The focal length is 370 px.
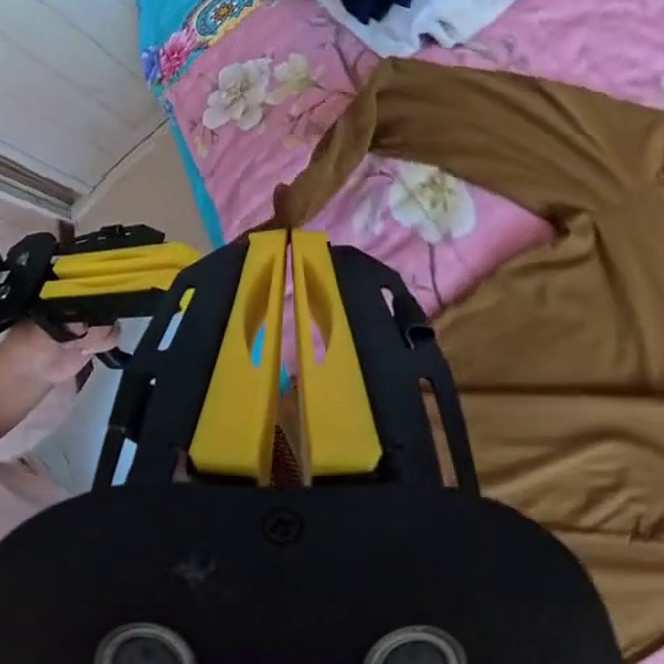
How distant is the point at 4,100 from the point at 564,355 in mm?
1550

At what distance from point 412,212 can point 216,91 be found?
0.339m

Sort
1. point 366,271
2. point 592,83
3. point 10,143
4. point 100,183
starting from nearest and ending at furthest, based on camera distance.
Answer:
point 366,271 → point 592,83 → point 10,143 → point 100,183

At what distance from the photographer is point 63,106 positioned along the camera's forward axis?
908 millimetres

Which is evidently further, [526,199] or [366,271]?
[526,199]

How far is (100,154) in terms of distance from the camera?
118.9 centimetres

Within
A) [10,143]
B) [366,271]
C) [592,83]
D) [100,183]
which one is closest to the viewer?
[366,271]

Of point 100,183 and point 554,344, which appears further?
point 100,183

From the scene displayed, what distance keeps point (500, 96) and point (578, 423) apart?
0.299 meters

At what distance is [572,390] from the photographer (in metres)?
0.280

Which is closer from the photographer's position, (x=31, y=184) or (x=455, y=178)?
(x=455, y=178)

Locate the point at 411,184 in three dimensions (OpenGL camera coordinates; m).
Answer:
(0.079, 0.136, -0.337)

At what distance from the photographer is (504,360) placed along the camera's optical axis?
0.985ft

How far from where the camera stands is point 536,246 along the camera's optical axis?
29.6 cm

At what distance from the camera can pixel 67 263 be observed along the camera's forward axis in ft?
0.594

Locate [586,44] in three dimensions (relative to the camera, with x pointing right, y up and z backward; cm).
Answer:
(29.1, 27.7, -27.3)

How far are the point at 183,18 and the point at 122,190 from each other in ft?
3.277

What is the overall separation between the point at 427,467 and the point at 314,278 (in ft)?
0.188

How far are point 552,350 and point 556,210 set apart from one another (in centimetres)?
11.8

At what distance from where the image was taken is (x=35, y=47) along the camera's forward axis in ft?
2.172

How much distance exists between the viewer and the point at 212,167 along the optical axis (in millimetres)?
438

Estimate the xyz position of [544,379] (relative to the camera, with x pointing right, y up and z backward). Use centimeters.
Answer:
(17.3, -4.6, -28.9)

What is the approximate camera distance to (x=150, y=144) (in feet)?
4.058
